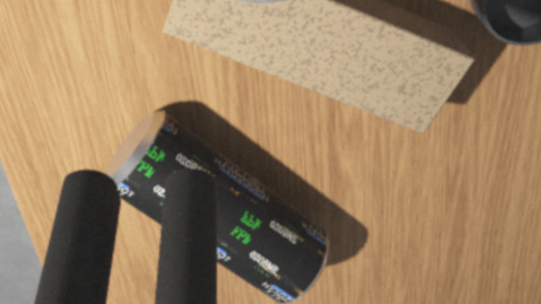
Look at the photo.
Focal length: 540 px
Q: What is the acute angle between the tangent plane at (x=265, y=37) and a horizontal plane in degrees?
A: Roughly 0°
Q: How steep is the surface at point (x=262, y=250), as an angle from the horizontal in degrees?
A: Roughly 23°
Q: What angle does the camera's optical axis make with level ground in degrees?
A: Roughly 55°
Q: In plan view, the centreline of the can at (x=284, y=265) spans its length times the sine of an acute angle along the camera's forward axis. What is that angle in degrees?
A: Roughly 43°
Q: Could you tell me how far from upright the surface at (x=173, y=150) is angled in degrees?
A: Roughly 30°
